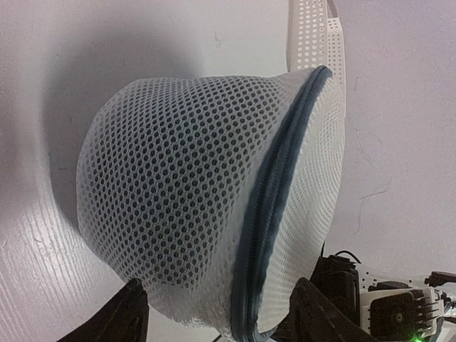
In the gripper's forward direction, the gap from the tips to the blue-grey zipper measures 1.3 centimetres.
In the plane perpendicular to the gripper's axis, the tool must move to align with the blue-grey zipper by 1.8 centimetres right and 4.2 centimetres up.
